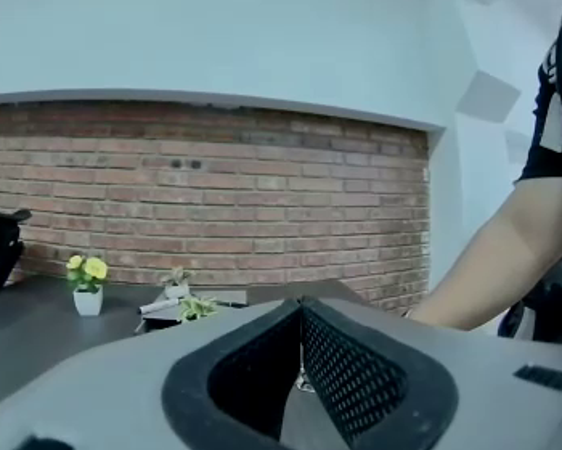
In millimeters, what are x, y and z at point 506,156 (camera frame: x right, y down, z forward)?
(1149, -296, 923)

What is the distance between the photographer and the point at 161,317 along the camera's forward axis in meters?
0.520

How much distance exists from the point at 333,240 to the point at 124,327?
29.39 inches

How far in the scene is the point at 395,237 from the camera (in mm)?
1023

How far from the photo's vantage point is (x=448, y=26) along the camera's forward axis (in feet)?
2.348

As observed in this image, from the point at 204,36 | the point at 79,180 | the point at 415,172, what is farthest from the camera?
the point at 415,172

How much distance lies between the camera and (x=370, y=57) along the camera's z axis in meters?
0.783

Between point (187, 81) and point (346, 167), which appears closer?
point (187, 81)

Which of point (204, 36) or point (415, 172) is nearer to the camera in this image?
point (204, 36)

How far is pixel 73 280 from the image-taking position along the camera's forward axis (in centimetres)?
49.9

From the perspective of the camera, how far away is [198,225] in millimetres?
844

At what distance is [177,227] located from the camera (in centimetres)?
82.9

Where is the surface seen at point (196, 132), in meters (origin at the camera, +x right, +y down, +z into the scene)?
(-0.310, -0.327, 0.809)

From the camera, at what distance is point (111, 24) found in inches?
22.36

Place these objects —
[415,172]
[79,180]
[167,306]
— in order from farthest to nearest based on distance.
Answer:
[415,172], [79,180], [167,306]

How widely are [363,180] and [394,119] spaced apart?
28.3 centimetres

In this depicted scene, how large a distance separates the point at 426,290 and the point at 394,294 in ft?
0.666

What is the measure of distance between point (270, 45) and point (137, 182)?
680mm

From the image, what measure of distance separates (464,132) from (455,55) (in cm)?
34.8

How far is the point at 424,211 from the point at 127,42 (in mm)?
1404

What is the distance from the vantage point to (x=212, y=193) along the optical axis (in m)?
0.845

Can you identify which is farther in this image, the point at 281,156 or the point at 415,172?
the point at 415,172

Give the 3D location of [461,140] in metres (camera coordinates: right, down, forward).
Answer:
(0.780, -0.334, 0.847)
